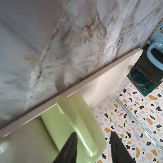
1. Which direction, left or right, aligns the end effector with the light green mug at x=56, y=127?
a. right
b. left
b.
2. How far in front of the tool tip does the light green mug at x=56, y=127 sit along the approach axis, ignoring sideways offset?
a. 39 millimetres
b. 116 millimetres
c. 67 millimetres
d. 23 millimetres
a.
